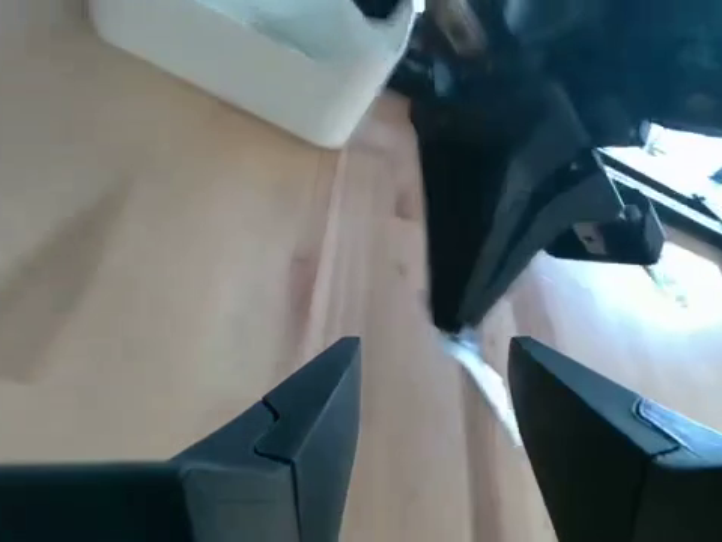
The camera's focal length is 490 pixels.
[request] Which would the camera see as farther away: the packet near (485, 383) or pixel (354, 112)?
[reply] pixel (354, 112)
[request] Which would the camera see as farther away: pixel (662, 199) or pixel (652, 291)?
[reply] pixel (662, 199)
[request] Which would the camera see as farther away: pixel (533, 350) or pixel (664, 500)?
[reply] pixel (533, 350)
